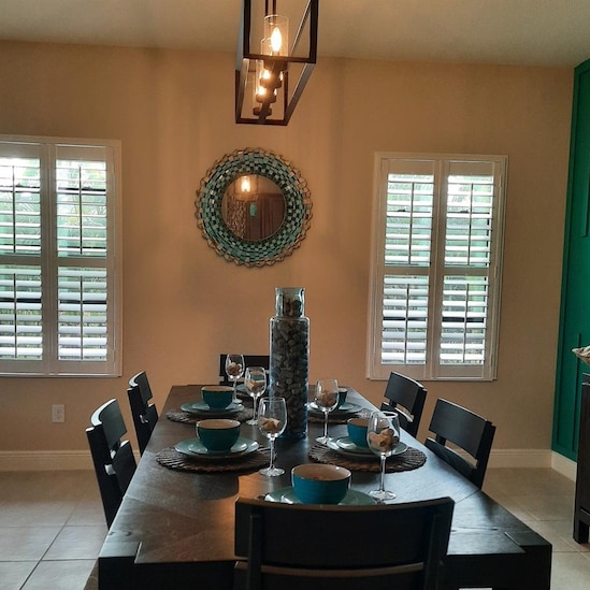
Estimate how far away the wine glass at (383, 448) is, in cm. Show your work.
Edges: (383, 411), (383, 501)
Real span: about 20.9 cm
Span in pixels = 501 - 411 = 90 px
Focal length: about 610 px
Depth = focal length * real span / span in pixels = 610 * 20.9 / 90 = 141.7 cm
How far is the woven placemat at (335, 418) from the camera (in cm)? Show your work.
Edges: (308, 416), (356, 415)
Real span: about 17.6 cm
Span in pixels = sqrt((356 - 308)^2 + (416 - 415)^2) = 48 px
Depth = focal length * real span / span in pixels = 610 * 17.6 / 48 = 223.7 cm
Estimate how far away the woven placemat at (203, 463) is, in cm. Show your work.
Edges: (156, 460), (269, 461)
Real span: about 30.5 cm
Span in pixels = sqrt((269 - 156)^2 + (461 - 460)^2) = 113 px
Depth = focal length * real span / span in pixels = 610 * 30.5 / 113 = 164.6 cm
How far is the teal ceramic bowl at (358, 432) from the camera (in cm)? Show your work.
Edges: (358, 417), (358, 447)
Real span: about 8.5 cm
Span in pixels = 447 - 417 = 30 px
Depth = focal length * real span / span in pixels = 610 * 8.5 / 30 = 172.8 cm
